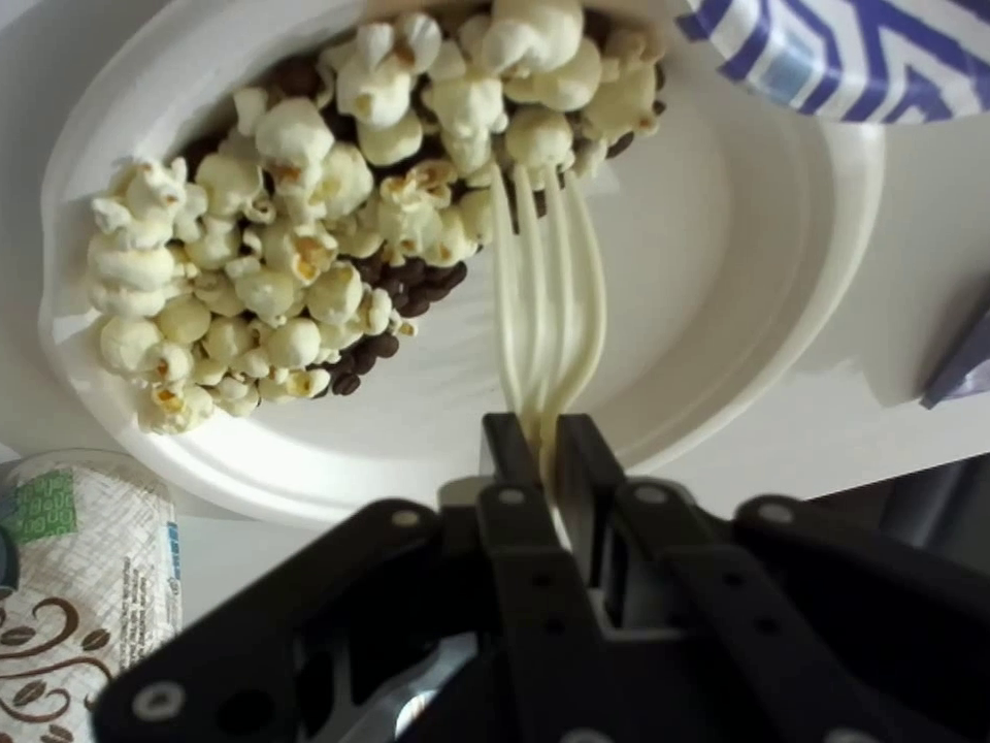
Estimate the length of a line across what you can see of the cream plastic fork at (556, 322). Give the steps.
Actual size ≈ 2.4 cm
Endpoints: (497, 327), (605, 319)
Size in pixels = √((605 − 497)² + (327 − 319)²) = 108 px
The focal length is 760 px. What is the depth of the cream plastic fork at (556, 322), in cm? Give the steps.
Distance from the camera = focal length × actual size / size in pixels = 760 × 2.4 / 108 = 16.9 cm
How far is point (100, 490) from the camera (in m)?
0.251
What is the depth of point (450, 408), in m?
0.268
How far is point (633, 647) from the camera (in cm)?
9.4
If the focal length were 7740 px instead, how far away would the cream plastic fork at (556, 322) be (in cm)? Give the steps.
Distance from the camera = focal length × actual size / size in pixels = 7740 × 2.4 / 108 = 172.0 cm
